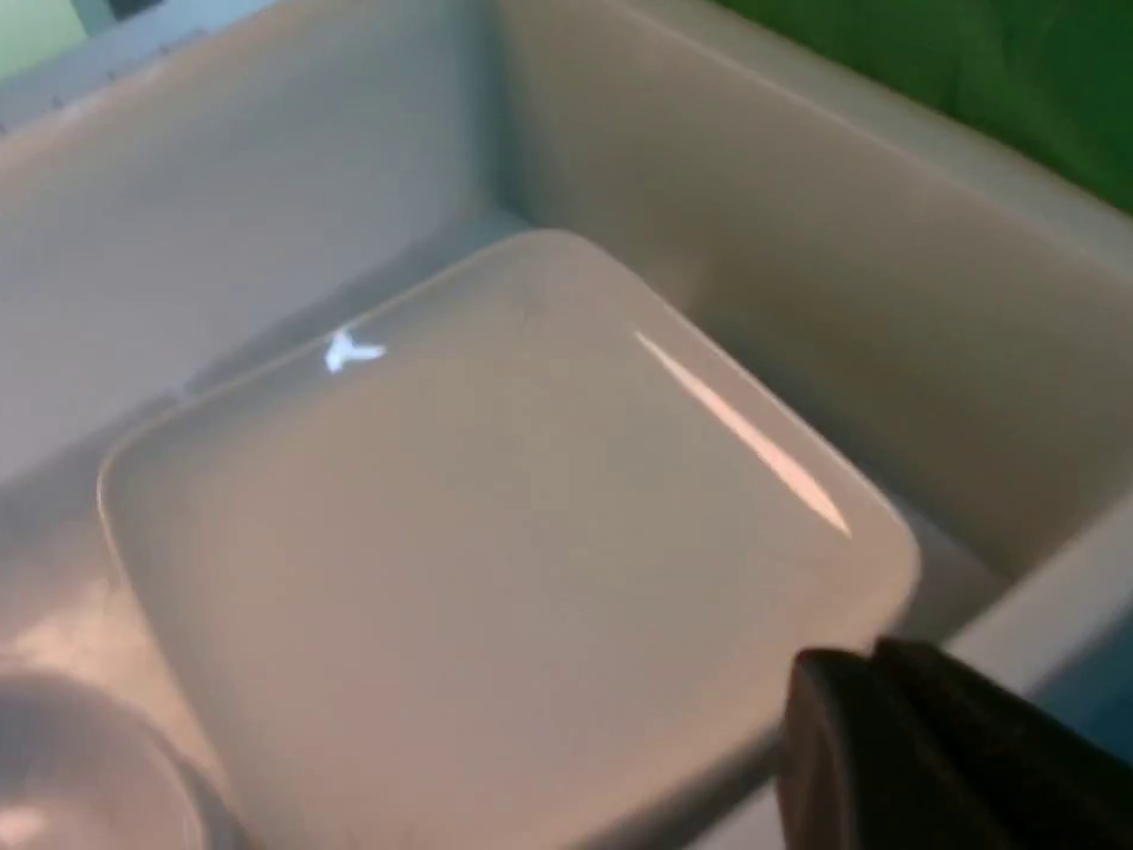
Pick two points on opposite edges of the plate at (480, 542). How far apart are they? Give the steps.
Actual size ≈ 23.0 cm
Opposite edges: (204, 724), (790, 413)
Size in the image = √((790 - 204)² + (724 - 413)²) = 663 px
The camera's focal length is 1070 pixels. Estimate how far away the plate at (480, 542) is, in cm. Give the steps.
Depth = focal length × actual size / size in the image = 1070 × 23.0 / 663 = 37.1 cm
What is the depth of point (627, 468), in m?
0.397
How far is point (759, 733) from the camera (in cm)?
32.7
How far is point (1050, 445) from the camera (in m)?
0.355
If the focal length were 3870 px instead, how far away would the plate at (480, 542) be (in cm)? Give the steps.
Depth = focal length × actual size / size in the image = 3870 × 23.0 / 663 = 134.3 cm
